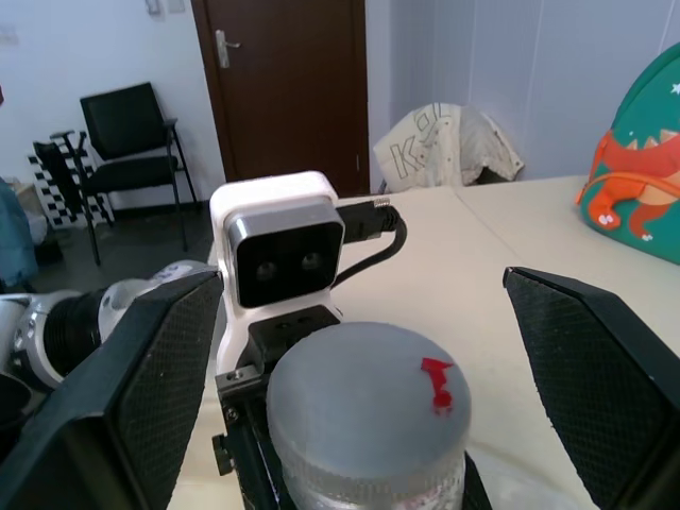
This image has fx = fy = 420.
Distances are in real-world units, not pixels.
A straight line from the point at 299,436 to the point at 349,355 would be 1.0 inches long.
From the viewpoint of this photo, the point at 594,207 is 22.9 inches away.
The range offset of the point at 323,242 beyond the point at 299,436 is 2.7 inches.
Comparing the point at 349,355 with the point at 231,321, the object at greater depth is the point at 231,321.
From the point at 298,315 to the point at 231,321 it is 1.2 inches.
